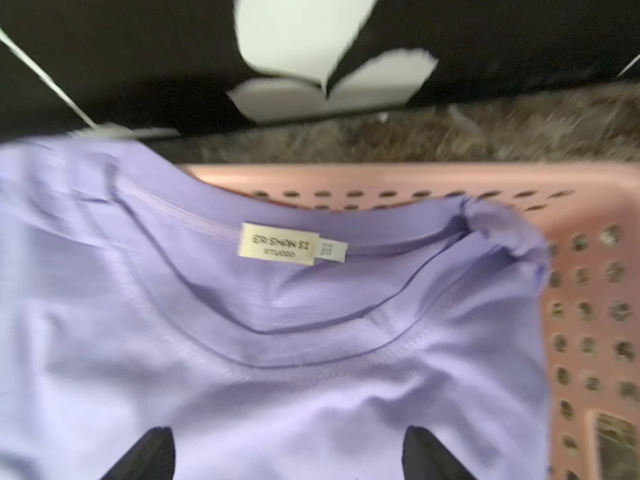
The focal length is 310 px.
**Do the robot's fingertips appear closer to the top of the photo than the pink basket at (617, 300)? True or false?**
False

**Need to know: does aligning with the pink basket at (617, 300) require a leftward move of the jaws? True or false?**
False

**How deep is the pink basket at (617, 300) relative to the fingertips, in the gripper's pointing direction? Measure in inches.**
About 1.7 inches

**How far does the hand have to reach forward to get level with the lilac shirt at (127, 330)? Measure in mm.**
About 53 millimeters

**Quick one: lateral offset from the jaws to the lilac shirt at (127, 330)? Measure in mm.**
Left: 74 millimeters

